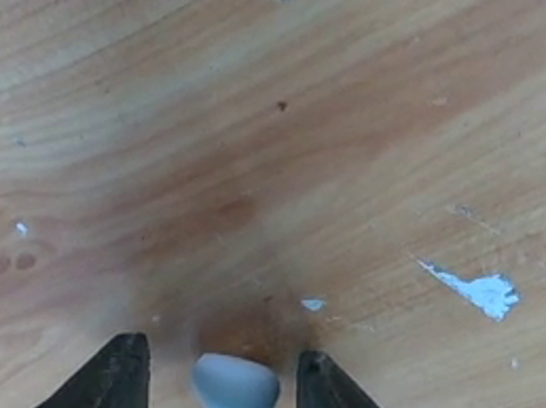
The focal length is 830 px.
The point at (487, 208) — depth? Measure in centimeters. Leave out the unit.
12.9
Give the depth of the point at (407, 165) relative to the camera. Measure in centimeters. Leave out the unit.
12.6
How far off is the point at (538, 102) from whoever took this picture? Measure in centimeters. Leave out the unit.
11.8
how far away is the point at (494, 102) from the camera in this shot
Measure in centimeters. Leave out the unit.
11.9
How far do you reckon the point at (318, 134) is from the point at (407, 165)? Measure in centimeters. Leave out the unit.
1.4
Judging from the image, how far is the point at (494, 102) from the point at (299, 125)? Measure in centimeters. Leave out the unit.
2.8
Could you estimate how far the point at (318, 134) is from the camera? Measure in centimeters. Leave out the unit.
12.4
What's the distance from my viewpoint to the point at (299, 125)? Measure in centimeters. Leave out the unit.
12.3
